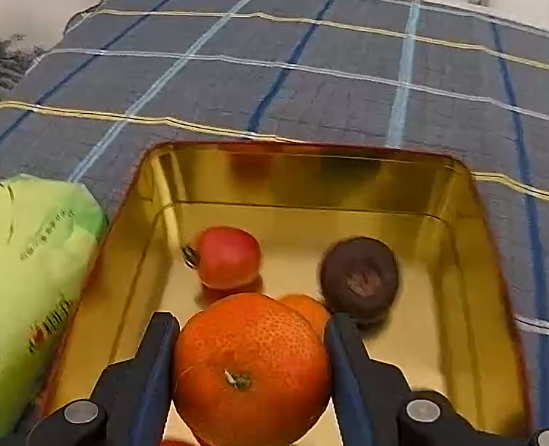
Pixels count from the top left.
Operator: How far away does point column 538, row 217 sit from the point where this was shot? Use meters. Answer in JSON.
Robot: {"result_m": 0.265}
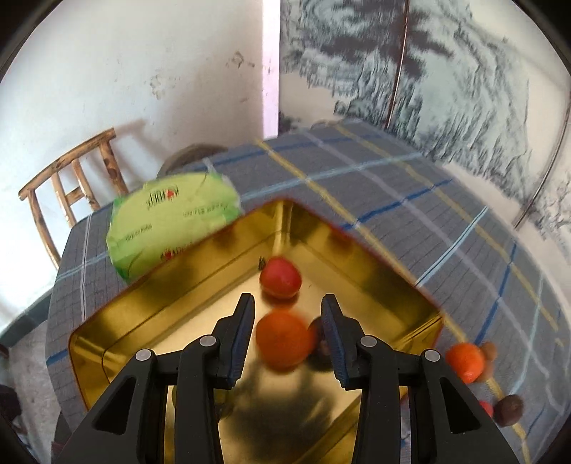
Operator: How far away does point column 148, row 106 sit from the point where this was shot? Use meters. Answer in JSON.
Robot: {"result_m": 0.563}
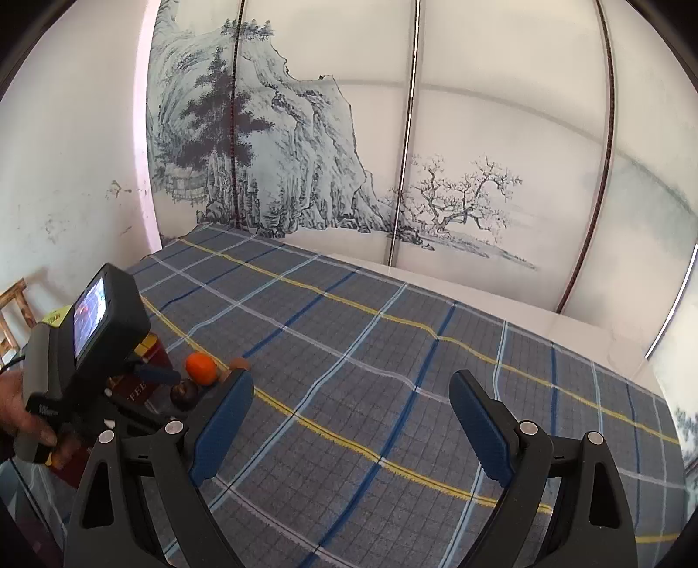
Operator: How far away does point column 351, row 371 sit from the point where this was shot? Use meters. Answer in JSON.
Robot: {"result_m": 0.325}
